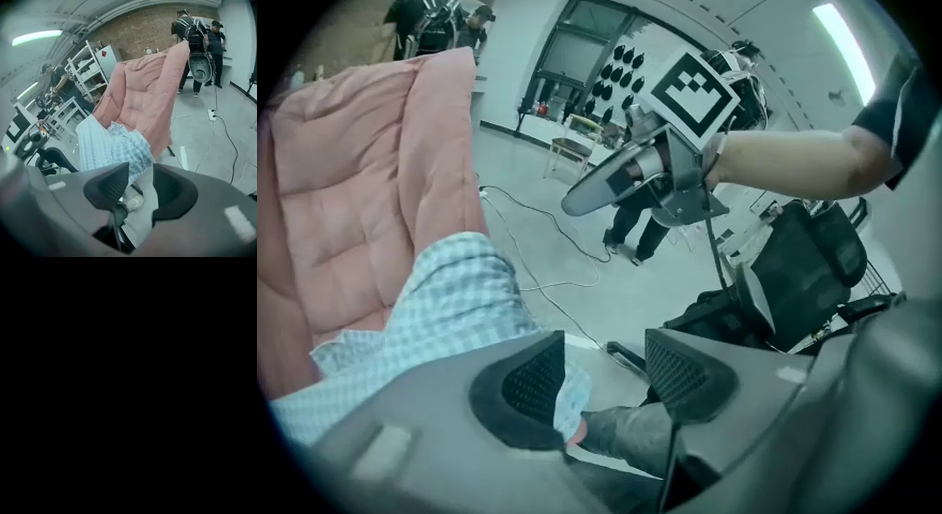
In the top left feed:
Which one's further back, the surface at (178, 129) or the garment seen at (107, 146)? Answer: Looks like the surface at (178, 129).
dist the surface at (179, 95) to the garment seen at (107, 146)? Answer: They're about 172.5 cm apart.
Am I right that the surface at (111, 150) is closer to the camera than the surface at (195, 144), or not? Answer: yes
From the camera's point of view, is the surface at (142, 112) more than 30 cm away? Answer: yes
